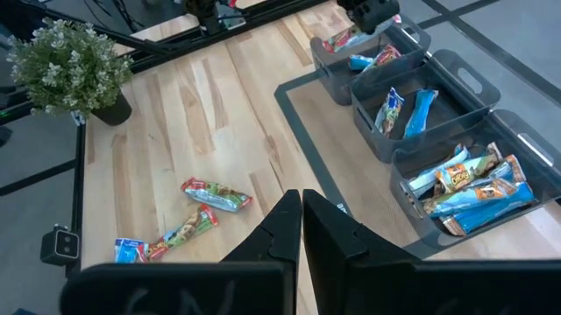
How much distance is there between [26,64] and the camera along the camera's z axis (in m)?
0.48

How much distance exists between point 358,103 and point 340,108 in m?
0.09

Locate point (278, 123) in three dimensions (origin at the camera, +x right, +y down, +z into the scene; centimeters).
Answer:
(-0.1, -6.2, 56.6)

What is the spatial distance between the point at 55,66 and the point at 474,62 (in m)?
1.94

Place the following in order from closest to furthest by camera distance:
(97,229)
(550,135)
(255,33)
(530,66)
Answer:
(97,229)
(255,33)
(550,135)
(530,66)

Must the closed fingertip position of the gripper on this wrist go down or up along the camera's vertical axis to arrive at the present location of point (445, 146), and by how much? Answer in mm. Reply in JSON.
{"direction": "up", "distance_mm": 32}

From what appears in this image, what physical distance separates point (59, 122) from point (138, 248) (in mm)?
2036

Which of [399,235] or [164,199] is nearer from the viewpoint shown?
[399,235]

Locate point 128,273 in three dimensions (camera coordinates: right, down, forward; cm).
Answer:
(-1.8, 1.4, 3.3)

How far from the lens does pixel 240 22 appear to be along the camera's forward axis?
73.2 centimetres

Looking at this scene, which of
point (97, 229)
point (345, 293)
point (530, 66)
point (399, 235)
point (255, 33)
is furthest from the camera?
point (530, 66)

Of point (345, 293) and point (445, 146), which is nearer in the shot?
point (345, 293)

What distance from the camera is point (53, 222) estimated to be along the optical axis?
5.052 feet

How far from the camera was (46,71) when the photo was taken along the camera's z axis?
1.560ft

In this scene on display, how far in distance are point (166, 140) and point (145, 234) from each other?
0.20 meters

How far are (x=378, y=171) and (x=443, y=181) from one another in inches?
4.08

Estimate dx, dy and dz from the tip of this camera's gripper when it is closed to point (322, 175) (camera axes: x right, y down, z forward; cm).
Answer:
(6.4, 1.6, 38.3)

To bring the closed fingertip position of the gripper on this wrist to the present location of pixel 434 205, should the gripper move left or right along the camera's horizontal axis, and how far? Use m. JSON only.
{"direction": "right", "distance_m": 0.209}

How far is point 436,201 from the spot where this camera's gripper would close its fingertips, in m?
0.36

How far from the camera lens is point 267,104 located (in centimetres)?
59.8

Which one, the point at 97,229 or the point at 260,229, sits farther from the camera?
the point at 97,229

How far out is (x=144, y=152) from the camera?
1.917 ft

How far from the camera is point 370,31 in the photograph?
0.40 metres

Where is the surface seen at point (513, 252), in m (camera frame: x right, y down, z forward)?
(0.318, 0.132, 0.383)

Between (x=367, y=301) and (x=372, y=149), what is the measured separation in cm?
46.3

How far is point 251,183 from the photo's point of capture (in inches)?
19.94

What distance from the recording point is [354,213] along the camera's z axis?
17.65 inches
